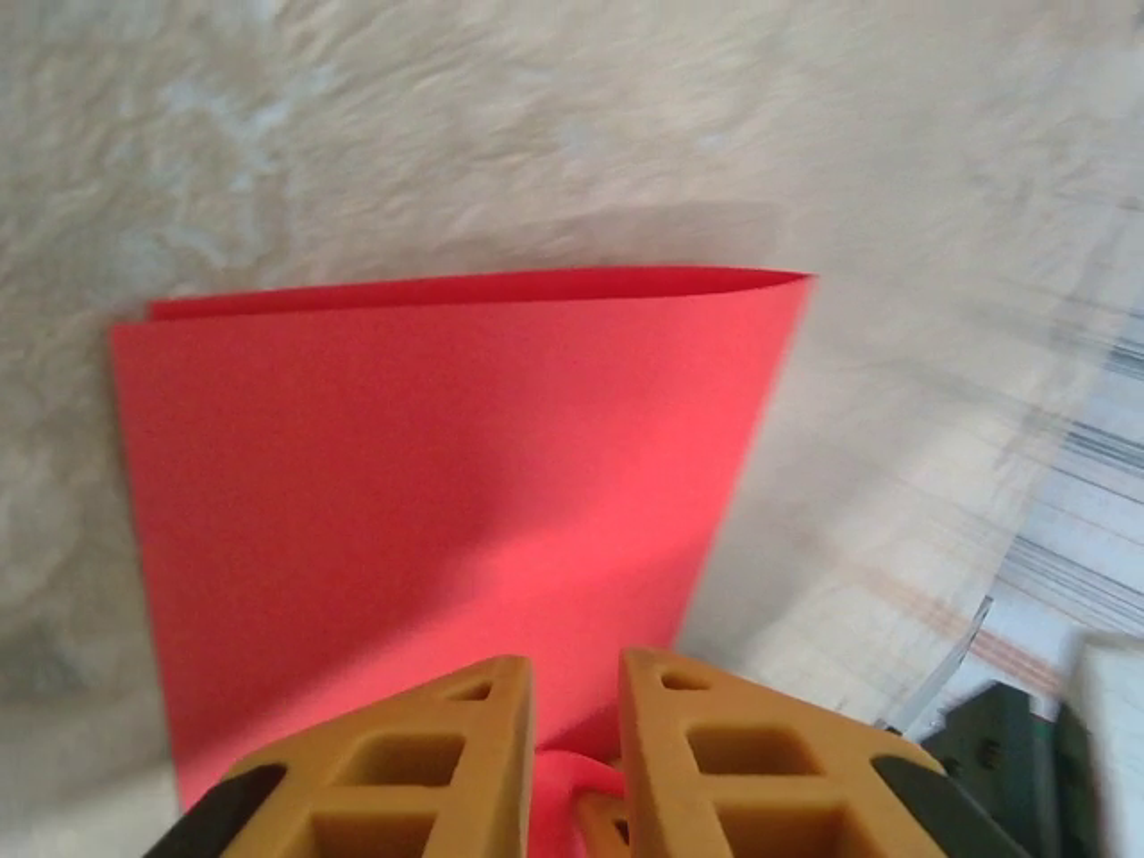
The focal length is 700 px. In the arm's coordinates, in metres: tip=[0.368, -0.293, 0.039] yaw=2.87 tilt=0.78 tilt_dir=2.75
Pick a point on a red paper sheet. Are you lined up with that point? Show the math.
Red paper sheet: pixel (399, 483)
Where the gripper would land if it went straight down: (492, 612)
Offset right in the image ≈ -0.012 m
Offset up in the image ≈ 0.030 m
Image right, in the arm's axes = (cos(yaw), sin(yaw)) = (cos(2.87), sin(2.87)) = (-0.963, 0.268)
Image up, in the arm's axes = (-sin(yaw), cos(yaw)) = (-0.268, -0.963)
Move = offset right × image right + offset up × image up = -0.012 × (-0.963, 0.268) + 0.030 × (-0.268, -0.963) = (0.004, -0.032) m
Goal = tip + move = (0.368, -0.293) + (0.004, -0.032) = (0.372, -0.325) m
Distance to move = √(0.004² + (-0.032)²) = 0.032 m
Lined up (within 0.02 m)? 0.032 ≥ 0.02, so no
